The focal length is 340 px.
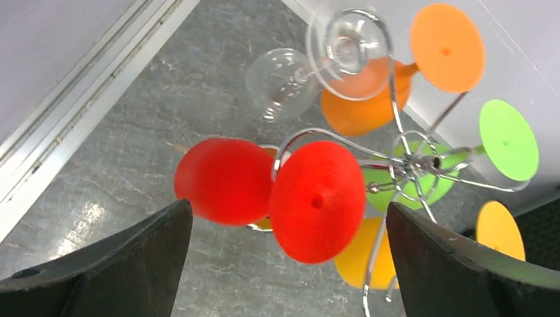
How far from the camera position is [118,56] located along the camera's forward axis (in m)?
0.489

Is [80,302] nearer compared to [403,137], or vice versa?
[80,302]

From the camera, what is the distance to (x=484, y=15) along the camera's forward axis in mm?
493

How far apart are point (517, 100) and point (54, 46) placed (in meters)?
0.716

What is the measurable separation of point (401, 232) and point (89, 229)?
43.4cm

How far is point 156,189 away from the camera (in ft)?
1.574

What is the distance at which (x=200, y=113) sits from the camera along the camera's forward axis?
523 mm

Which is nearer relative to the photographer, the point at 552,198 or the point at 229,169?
the point at 229,169

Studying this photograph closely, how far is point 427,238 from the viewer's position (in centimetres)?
10.1

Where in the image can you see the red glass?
(224, 180)

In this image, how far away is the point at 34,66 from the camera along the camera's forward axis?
0.393 metres

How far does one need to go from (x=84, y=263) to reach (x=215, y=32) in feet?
1.730

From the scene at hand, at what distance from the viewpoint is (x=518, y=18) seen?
0.473 m

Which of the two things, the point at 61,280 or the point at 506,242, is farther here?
the point at 506,242

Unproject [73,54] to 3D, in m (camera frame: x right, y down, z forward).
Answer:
(-0.271, -0.136, 0.453)

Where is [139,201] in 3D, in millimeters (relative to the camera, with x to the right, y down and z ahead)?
(-194, 60, 469)

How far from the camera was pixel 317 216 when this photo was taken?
0.199 metres

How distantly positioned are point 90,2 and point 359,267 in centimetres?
44.3
